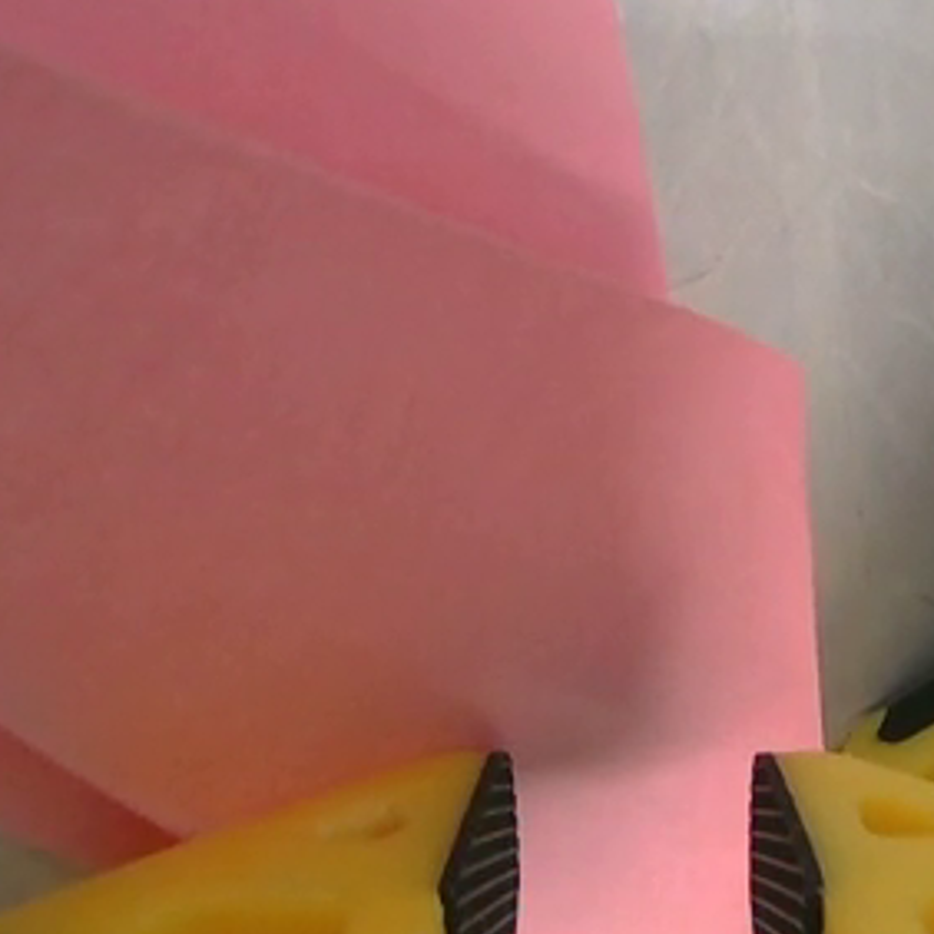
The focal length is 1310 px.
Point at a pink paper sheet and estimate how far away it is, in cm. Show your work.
Location: (230, 471)
Edge pixels: (44, 751), (284, 162)
Size in pixels = √((284 − 44)² + (751 − 162)²) = 636 px
Real size ≈ 3.6 cm
Depth = focal length × real size / size in pixels = 1310 × 3.6 / 636 = 7.4 cm
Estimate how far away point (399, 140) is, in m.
0.084
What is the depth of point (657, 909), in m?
0.119
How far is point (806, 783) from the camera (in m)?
0.082
